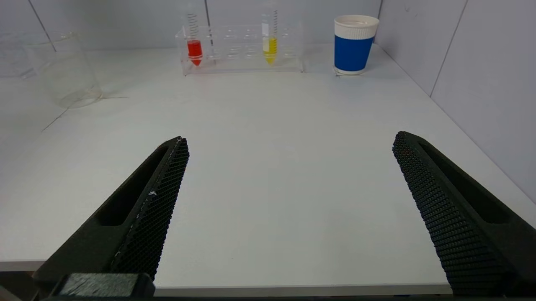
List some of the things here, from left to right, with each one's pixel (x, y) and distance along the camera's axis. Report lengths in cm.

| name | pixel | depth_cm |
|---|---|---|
| clear plastic cup | [59, 59] | 39.5 |
| test tube | [190, 18] | 49.5 |
| clear test tube rack | [239, 48] | 59.8 |
| test tube | [269, 25] | 48.9 |
| blue paper cup | [354, 34] | 46.4 |

